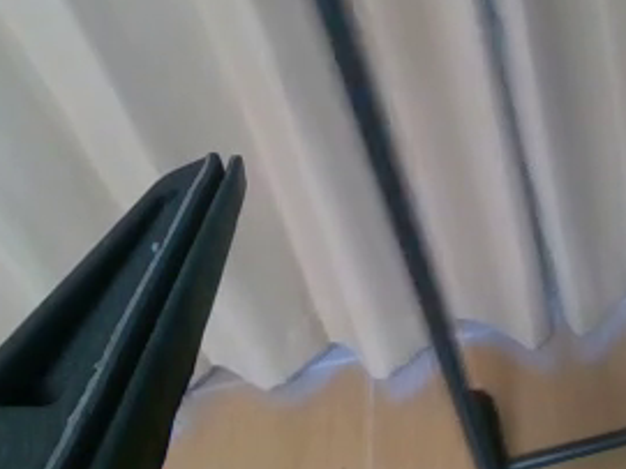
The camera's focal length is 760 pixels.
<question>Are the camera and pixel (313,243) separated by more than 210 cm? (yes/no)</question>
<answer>no</answer>
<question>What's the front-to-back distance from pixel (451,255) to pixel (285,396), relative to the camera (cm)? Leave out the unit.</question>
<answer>25.4</answer>
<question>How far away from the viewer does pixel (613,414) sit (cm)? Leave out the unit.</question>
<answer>91.0</answer>
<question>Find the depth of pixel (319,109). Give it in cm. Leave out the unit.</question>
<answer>76.5</answer>
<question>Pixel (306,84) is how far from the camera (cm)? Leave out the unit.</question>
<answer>74.5</answer>
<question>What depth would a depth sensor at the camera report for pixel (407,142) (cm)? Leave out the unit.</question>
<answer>79.4</answer>
